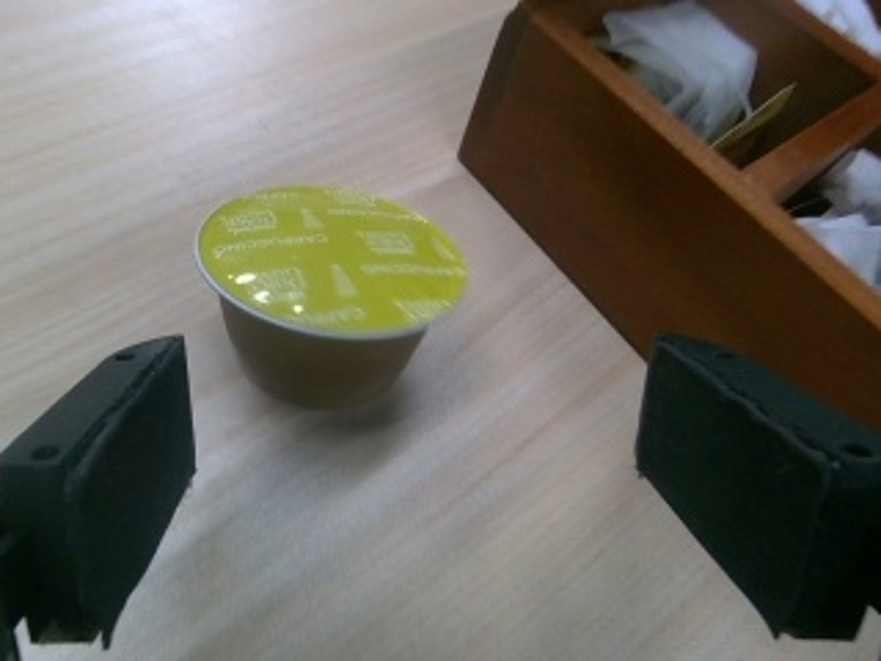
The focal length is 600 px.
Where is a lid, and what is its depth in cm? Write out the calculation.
Pixel: (323, 257)
Endpoints: (199, 261), (463, 261)
Size in pixels = 463 - 199 = 264 px
Physical size ≈ 4.9 cm
Depth = focal length · physical size / size in pixels = 600 · 4.9 / 264 = 11.1 cm
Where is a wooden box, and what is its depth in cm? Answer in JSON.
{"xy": [659, 221], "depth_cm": 13.1}
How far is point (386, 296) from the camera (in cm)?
10.5
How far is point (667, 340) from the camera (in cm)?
8.8
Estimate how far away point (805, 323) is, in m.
0.115
